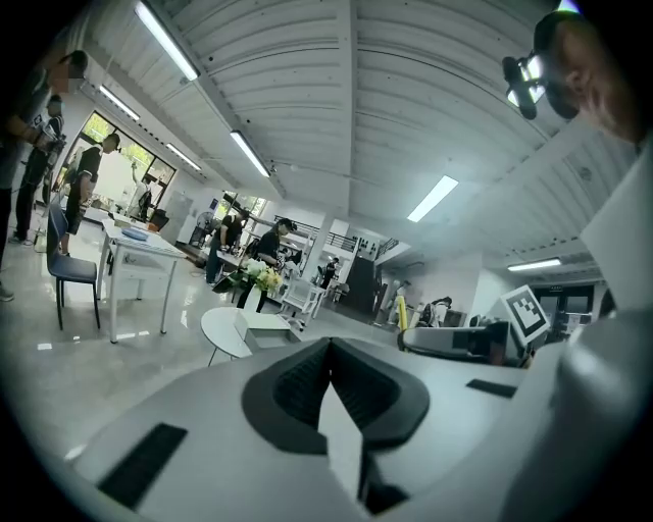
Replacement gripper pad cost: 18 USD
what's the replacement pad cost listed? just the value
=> 18 USD
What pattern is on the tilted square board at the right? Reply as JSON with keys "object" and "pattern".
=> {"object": "tilted square board", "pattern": "blocky black-and-white marker"}
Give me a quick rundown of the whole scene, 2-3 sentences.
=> A wide fisheye view of a bright indoor workspace with a ribbed white ceiling, strip lights and a shiny floor. Several people are standing around tables, and one person wearing headgear is close to the camera at the upper right. There's a chair by a white table on the left, a bunch of flowers near the middle, and dark gripper jaws in the foreground.
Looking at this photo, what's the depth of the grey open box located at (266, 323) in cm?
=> approximately 71 centimetres
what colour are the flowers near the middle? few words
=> white and yellow, green leaves
